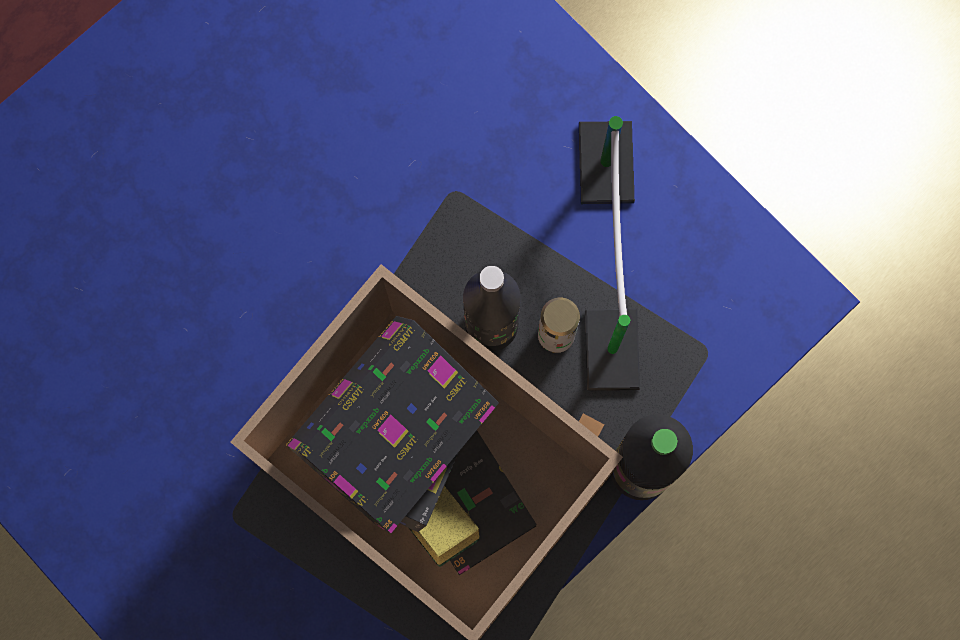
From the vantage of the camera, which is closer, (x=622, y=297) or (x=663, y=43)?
(x=622, y=297)

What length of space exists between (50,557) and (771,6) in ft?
6.03

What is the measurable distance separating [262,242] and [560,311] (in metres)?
0.46

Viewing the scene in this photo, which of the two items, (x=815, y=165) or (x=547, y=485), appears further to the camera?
(x=815, y=165)

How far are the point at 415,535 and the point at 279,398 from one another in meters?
0.28

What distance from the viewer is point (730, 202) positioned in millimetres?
2316

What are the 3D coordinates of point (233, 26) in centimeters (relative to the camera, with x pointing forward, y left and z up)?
(237.5, 36.8, 43.8)

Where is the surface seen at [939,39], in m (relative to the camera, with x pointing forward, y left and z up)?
(3.214, -0.927, 0.566)

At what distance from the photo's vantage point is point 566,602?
9.824 feet

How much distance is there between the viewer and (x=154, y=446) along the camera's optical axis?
88.57 inches

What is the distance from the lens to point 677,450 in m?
1.97

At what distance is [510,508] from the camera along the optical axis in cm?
219.5

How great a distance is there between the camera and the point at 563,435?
213.5 cm

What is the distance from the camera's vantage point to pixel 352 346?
7.257 feet

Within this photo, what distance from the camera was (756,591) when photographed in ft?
9.83

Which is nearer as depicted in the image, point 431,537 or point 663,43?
point 431,537

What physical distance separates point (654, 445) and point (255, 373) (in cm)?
63.4
